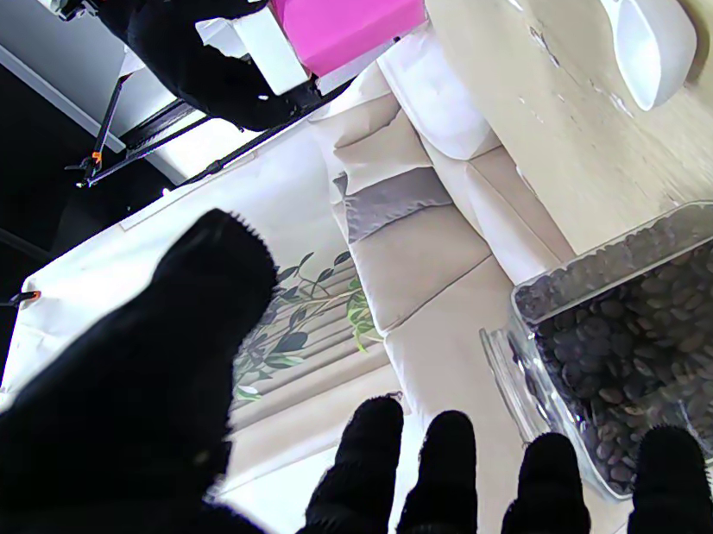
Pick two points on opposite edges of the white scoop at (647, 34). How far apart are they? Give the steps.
Actual size ≈ 3.6 cm
Edges: (613, 45), (692, 21)
Size in pixels = √((692 - 613)² + (45 - 21)²) = 83 px
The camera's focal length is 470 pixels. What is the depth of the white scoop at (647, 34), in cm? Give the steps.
Distance from the camera = focal length × actual size / size in pixels = 470 × 3.6 / 83 = 20.4 cm
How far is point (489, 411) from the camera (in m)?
0.591
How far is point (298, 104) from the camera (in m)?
0.375
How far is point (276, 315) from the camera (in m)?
0.782
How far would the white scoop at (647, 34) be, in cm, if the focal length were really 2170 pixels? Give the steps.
Distance from the camera = focal length × actual size / size in pixels = 2170 × 3.6 / 83 = 94.1 cm
